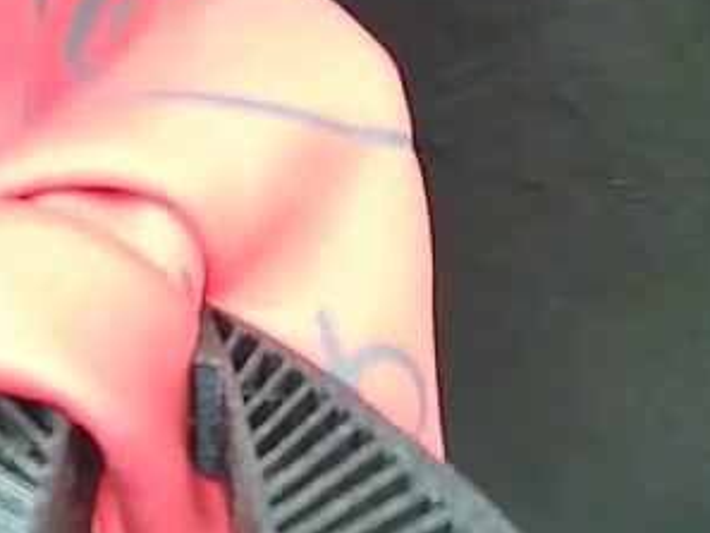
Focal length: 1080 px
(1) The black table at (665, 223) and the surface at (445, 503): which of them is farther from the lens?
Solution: The black table at (665, 223).
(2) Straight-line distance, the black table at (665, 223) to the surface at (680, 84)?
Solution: Approximately 0.041 m.
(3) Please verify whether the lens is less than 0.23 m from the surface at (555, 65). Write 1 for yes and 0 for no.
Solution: 0
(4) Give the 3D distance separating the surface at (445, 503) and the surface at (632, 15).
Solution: Approximately 0.260 m.
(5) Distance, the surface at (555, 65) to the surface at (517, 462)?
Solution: Approximately 0.115 m.
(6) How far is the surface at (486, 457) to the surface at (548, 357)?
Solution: Approximately 0.034 m.
